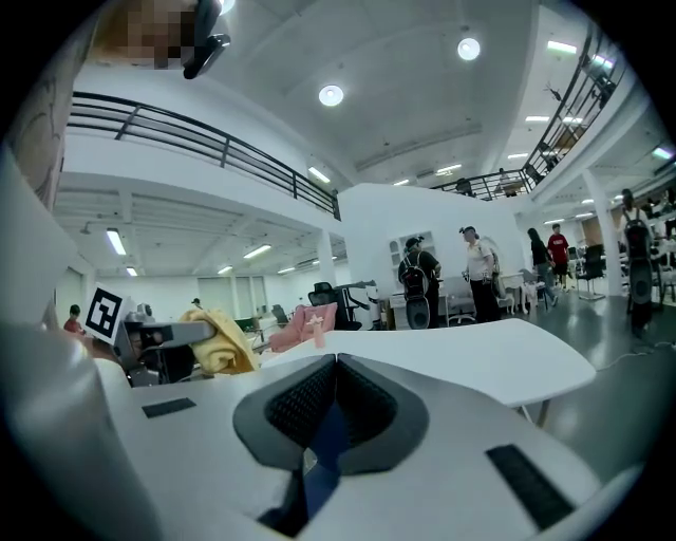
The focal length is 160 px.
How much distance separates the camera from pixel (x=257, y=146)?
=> I'd estimate 258.0 centimetres.
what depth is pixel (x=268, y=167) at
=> The depth is 266.5 centimetres.
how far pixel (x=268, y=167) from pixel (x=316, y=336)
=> 330.6 centimetres
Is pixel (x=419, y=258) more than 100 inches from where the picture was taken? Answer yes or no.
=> no
